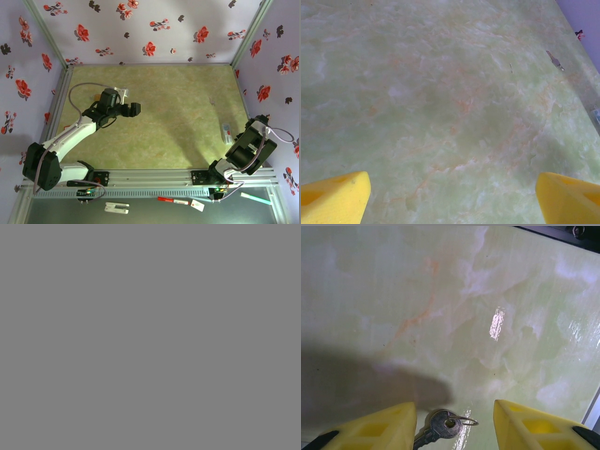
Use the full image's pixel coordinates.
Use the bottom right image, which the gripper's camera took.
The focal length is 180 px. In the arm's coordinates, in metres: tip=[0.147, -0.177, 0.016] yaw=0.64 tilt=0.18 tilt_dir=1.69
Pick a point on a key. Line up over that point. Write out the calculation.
Key: at (441, 427)
Where the gripper would land: (453, 399)
Offset right in the picture ~ -0.008 m
Offset up in the picture ~ -0.017 m
Picture right, in the arm's axes = (cos(yaw), sin(yaw)) = (cos(0.64), sin(0.64)) = (0.802, 0.597)
Picture up, in the arm's axes = (-sin(yaw), cos(yaw)) = (-0.597, 0.802)
Move = offset right * picture right + offset up * picture up = -0.008 * (0.802, 0.597) + (-0.017) * (-0.597, 0.802) = (0.004, -0.018) m
Target = tip + move = (0.147, -0.177) + (0.004, -0.018) = (0.151, -0.195) m
Distance to move = sqrt(0.004**2 + (-0.018)**2) = 0.018 m
Lined up already (within 0.02 m)? 0.018 < 0.02, so yes
